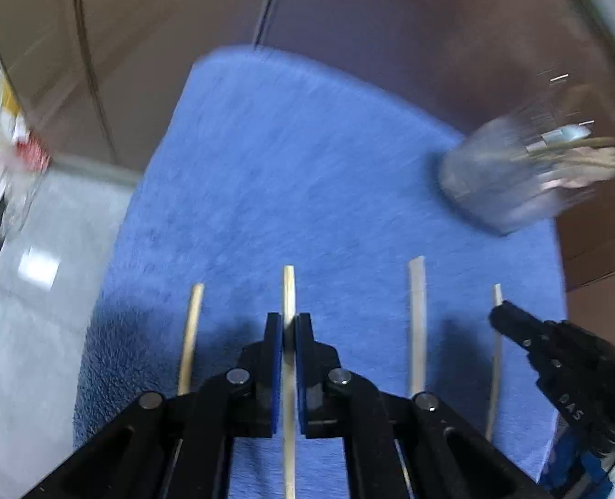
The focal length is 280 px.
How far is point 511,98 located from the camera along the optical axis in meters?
0.239

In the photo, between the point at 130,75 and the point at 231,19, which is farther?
the point at 130,75

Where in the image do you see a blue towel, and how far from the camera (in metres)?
[293,144], 0.211 metres

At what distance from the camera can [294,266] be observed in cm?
18.0

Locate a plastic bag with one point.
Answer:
(17, 135)

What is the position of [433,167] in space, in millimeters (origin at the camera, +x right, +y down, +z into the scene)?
(133, -85, 267)

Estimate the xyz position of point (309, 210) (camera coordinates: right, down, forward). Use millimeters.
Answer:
(2, -27, 197)

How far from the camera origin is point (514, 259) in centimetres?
28.1

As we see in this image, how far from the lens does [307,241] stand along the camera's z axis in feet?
0.619

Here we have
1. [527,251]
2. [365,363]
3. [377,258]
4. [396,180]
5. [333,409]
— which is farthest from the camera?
[527,251]

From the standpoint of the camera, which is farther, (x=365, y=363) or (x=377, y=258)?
(x=377, y=258)

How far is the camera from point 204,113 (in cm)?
19.3

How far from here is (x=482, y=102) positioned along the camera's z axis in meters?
0.263

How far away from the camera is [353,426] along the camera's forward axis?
2.27 inches

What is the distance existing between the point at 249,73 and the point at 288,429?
0.278m

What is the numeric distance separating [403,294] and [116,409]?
0.683 feet

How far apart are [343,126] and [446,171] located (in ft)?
0.385

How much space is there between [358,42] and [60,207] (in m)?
0.751

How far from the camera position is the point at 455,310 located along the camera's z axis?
219mm

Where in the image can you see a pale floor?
[40, 305]
